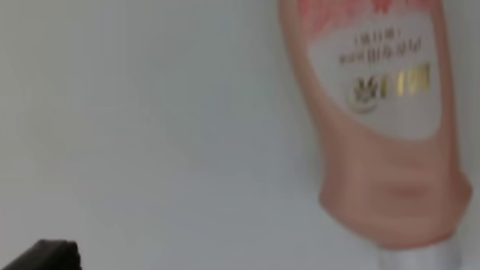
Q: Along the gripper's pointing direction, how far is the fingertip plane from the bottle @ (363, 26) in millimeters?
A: About 115 mm
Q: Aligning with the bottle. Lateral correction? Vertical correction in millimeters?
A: Right 17 mm, up 3 mm
